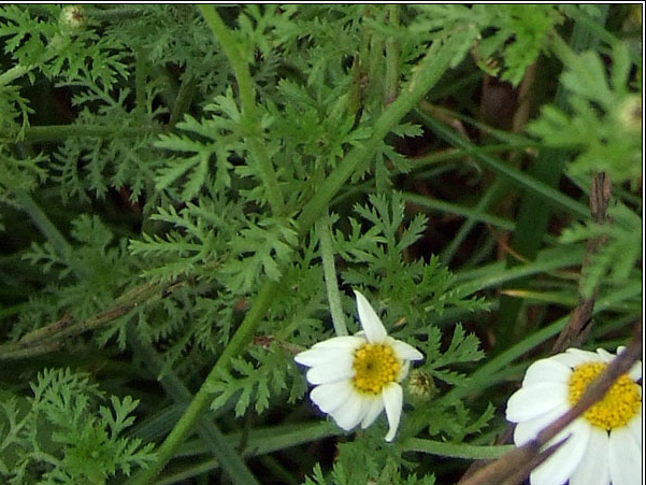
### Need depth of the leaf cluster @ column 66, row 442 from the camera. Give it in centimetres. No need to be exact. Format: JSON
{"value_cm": 28}

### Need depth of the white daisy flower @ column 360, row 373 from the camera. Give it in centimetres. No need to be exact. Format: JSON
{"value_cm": 27}

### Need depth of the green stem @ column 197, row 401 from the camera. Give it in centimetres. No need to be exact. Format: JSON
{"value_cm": 28}

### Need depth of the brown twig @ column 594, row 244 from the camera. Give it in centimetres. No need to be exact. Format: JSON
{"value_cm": 28}

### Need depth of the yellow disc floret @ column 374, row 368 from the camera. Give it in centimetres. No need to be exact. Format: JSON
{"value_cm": 27}

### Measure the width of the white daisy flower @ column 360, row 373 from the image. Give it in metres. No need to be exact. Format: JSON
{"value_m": 0.02}

